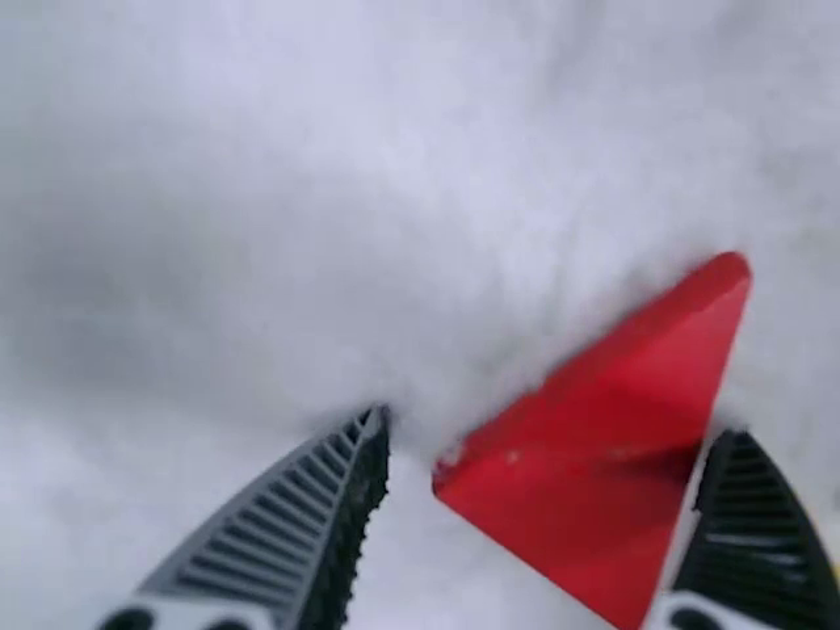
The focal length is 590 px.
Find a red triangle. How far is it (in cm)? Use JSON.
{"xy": [572, 479], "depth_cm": 11.3}
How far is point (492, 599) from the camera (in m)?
0.139
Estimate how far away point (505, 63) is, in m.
0.084
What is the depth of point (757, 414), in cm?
11.3
